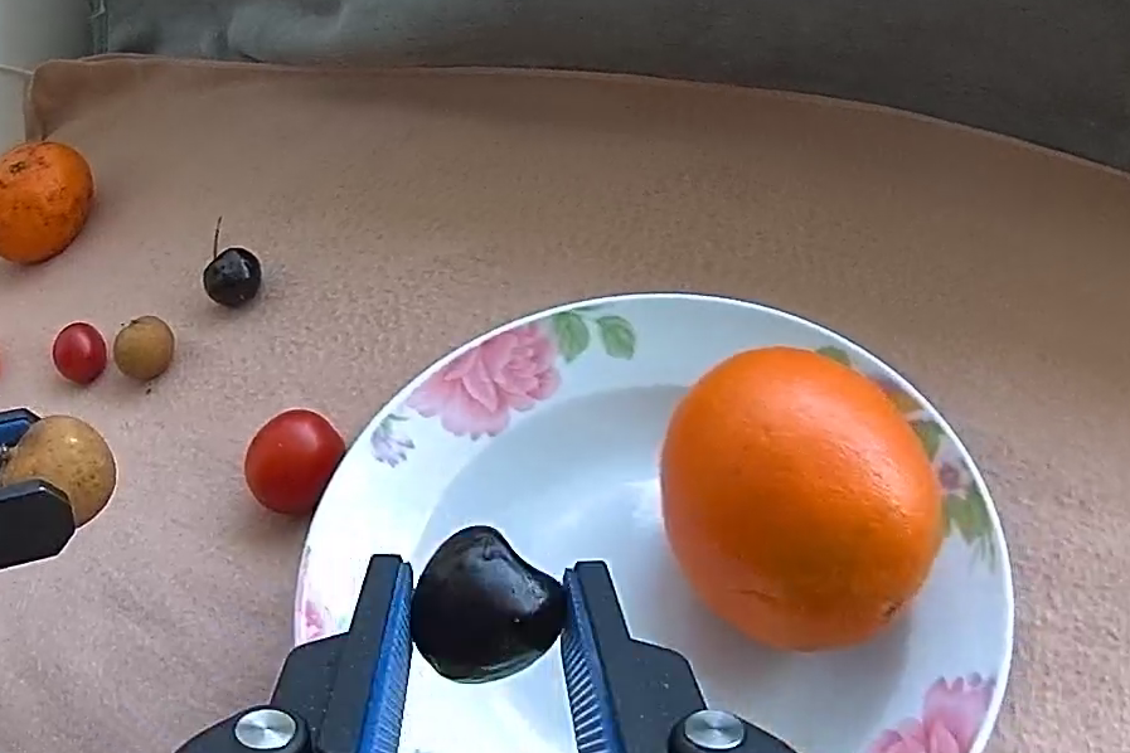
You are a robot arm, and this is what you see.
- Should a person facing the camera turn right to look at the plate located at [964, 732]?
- No.
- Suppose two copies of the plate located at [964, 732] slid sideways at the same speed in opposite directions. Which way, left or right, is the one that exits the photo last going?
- Left.
